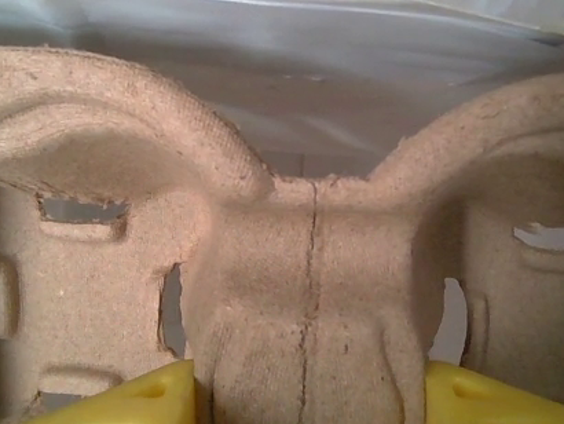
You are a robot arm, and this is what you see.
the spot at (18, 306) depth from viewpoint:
12.7 centimetres.
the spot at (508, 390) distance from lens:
7.9 centimetres.
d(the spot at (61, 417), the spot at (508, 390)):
6.3 centimetres.
